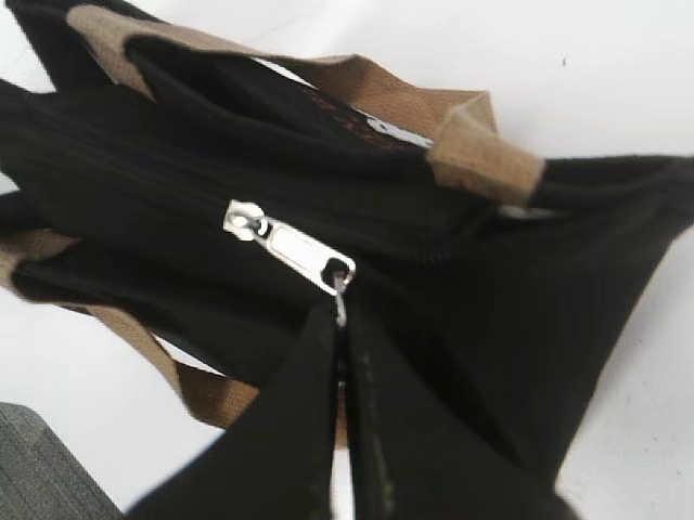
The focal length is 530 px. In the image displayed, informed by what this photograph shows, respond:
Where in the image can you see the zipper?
[288,246]

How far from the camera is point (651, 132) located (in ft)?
0.862

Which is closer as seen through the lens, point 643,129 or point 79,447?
point 643,129

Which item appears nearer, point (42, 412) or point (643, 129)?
point (643, 129)

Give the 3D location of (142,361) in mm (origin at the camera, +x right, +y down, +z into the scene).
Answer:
(-133, 78, 345)

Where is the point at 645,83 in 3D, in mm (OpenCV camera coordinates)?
(147, -78, 267)

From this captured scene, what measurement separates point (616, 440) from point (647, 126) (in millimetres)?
152

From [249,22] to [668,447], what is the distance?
0.331m

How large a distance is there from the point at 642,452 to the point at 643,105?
0.166 metres

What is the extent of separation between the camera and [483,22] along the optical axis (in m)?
0.293

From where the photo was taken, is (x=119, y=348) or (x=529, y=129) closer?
(x=529, y=129)

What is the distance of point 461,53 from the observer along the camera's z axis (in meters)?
0.297

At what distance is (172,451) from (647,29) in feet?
1.165

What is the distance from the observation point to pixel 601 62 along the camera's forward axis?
0.274m

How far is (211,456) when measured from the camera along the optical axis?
0.067 meters

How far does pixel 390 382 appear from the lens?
8.6 cm

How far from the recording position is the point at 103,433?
34.8cm

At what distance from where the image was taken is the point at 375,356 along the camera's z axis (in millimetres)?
94
